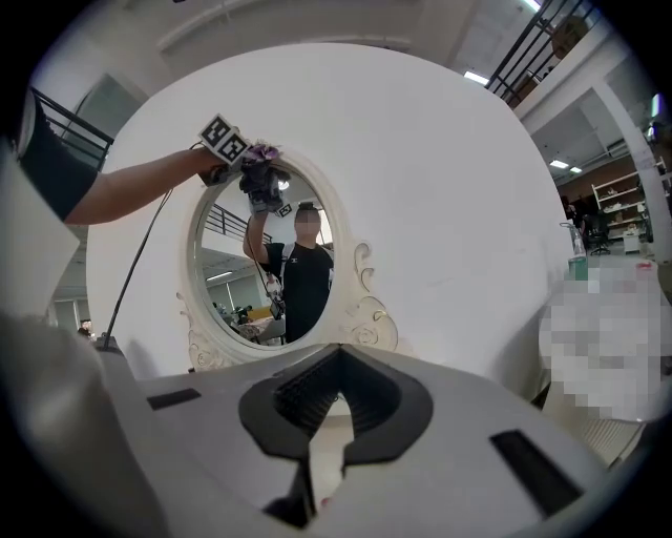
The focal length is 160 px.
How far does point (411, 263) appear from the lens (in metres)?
0.387

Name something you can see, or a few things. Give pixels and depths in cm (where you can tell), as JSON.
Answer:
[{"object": "mirror", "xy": [263, 263]}, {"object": "cloth", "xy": [260, 153], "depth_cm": 35.5}]

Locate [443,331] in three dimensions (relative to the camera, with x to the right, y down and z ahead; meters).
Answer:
(0.299, 0.184, 0.392)

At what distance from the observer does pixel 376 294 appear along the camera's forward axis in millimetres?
375

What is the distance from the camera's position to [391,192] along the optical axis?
1.280 feet

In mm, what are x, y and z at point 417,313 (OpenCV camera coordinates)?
(205, 121, 387)

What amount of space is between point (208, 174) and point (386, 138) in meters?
0.510

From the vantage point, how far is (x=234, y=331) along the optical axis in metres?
0.417

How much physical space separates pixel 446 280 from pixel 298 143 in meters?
0.578

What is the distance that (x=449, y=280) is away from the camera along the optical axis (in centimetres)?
39.3

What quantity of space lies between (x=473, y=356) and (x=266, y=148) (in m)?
0.903

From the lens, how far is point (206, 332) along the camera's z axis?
1.184ft

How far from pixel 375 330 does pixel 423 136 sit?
0.632 meters

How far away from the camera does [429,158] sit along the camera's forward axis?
40.5cm

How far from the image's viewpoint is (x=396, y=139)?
1.327 feet
